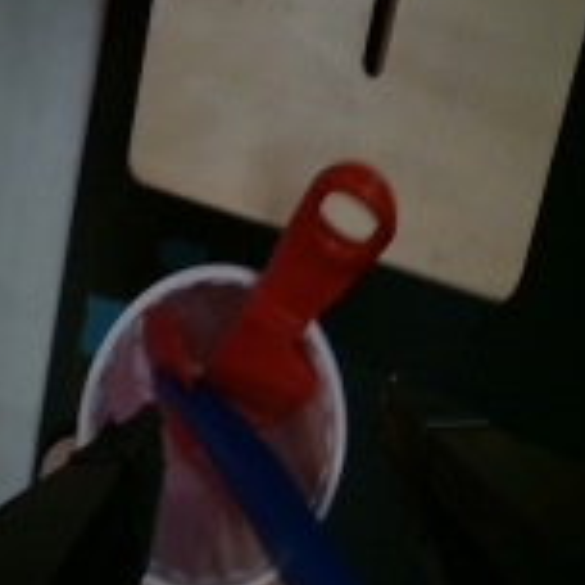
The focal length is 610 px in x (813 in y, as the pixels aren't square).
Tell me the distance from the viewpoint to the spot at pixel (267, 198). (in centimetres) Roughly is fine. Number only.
22
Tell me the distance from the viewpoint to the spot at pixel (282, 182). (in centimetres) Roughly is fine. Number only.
22
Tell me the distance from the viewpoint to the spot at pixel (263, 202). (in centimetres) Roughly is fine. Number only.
22
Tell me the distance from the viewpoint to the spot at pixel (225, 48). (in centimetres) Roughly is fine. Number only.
21
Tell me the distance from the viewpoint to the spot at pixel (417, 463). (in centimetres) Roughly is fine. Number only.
12
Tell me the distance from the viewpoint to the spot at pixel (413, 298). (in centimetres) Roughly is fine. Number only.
36
